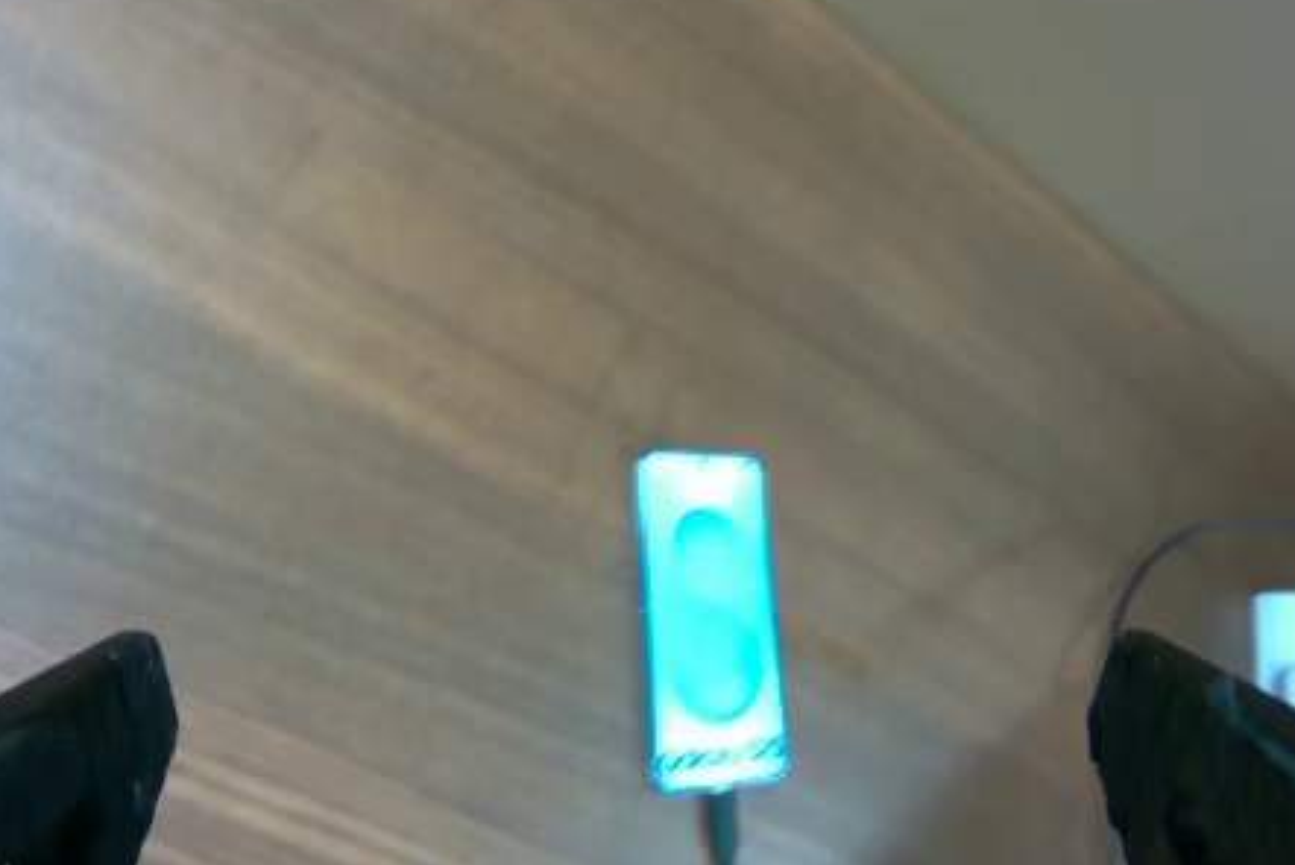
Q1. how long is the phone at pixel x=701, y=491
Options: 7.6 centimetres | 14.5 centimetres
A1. 14.5 centimetres

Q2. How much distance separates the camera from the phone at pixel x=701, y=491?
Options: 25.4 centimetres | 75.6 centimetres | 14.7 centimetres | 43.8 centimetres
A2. 43.8 centimetres

